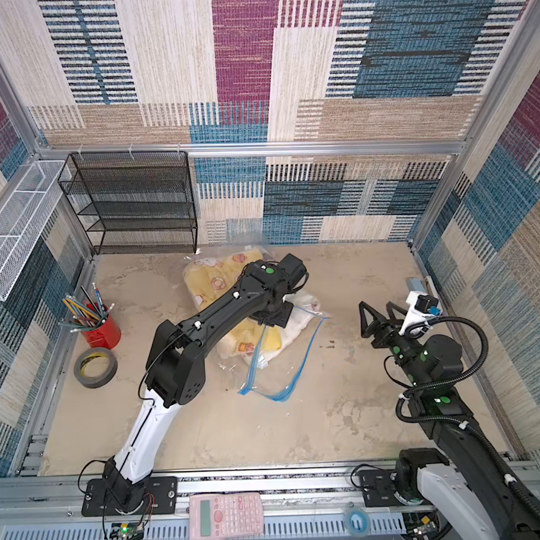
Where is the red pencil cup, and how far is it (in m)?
(110, 335), 0.975 m
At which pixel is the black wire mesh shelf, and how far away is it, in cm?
(122, 200), 110.7 cm
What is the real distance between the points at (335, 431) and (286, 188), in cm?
71.3
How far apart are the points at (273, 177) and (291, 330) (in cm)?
47.3
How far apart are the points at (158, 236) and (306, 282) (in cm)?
63.6
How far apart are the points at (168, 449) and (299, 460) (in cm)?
31.3
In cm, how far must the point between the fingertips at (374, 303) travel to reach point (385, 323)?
9.9
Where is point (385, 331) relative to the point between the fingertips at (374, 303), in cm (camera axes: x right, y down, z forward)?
-1.5, 5.2, -9.4
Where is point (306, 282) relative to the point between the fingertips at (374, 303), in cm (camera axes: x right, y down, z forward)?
-15.8, -4.8, -0.7
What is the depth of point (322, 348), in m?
0.98
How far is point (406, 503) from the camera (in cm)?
73.2
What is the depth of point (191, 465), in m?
0.79
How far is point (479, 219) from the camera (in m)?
0.94
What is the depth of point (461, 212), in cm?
101.2
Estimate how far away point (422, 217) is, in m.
1.18
